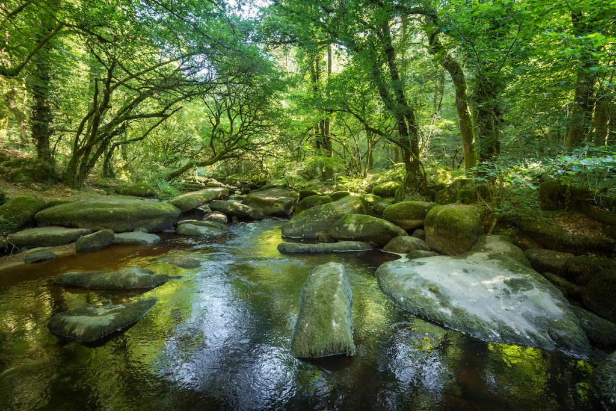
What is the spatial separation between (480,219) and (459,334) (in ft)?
12.0

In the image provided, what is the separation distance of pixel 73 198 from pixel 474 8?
13.3m

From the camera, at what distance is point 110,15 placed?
5590mm

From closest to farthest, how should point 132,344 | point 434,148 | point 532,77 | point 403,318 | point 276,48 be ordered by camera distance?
point 132,344 → point 403,318 → point 532,77 → point 276,48 → point 434,148

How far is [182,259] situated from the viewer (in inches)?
237

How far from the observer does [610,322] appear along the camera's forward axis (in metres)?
3.19

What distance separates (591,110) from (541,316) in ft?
13.0

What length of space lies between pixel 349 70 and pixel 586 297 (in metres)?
8.38

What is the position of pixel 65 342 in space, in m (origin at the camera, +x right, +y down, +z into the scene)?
(-3.13, 1.76, 3.04)

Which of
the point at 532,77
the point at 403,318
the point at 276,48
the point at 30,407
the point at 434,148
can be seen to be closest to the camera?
the point at 30,407

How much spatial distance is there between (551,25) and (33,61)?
12.8 m

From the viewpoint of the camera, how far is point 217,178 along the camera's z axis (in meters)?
21.5

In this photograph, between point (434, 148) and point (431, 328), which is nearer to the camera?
point (431, 328)

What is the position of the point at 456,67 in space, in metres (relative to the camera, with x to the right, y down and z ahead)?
(4.33, -4.02, 6.87)

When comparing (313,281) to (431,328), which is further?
(313,281)

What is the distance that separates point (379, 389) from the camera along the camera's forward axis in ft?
8.11

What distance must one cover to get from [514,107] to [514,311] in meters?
4.04

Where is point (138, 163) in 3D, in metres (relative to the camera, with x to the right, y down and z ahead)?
(-10.13, -2.47, 14.02)

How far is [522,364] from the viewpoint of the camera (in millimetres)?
2791

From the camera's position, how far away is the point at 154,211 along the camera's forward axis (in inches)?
352

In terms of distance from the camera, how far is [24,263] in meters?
5.61

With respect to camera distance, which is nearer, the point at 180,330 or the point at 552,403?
the point at 552,403

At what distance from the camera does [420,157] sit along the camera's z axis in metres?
8.84
